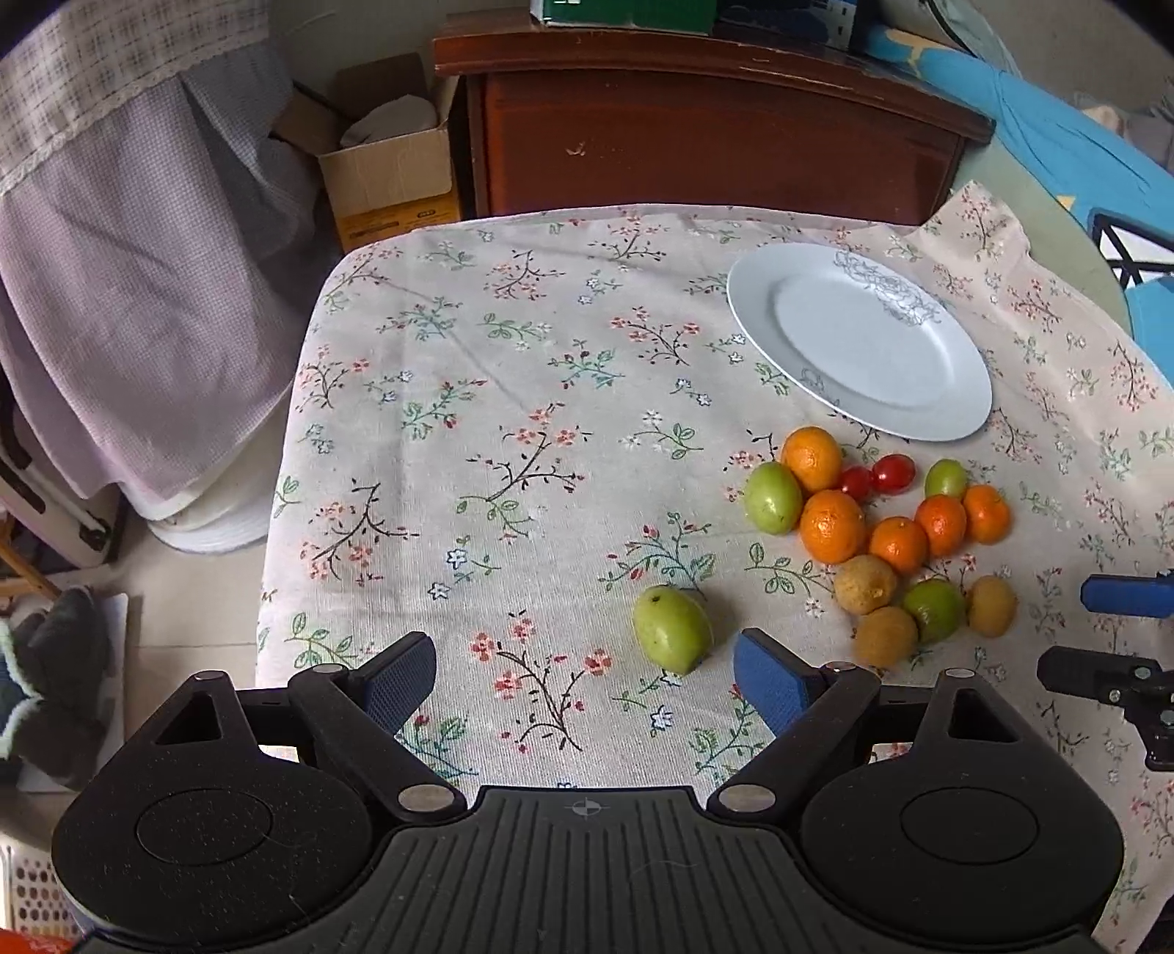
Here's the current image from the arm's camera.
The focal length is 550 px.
> Quick check: how far is the flowered cloth near (536, 412) from the green fruit near (674, 634)? Give it in centimetres. Roughly is fine.
14 centimeters
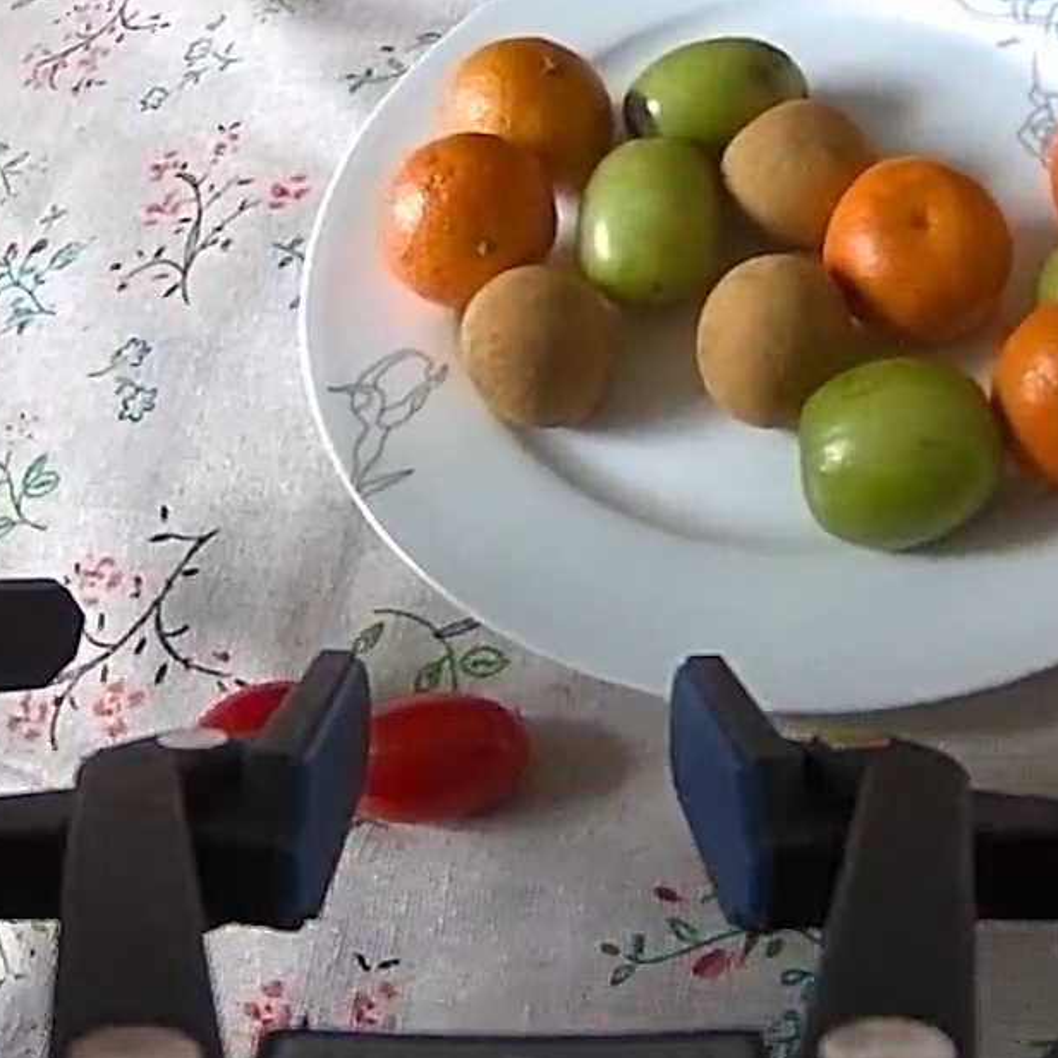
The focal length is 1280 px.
> Quick check: how far is the green fruit near (902, 447) from the white plate near (634, 541)? Give it in centimetres. Roughly is fine.
5 centimeters
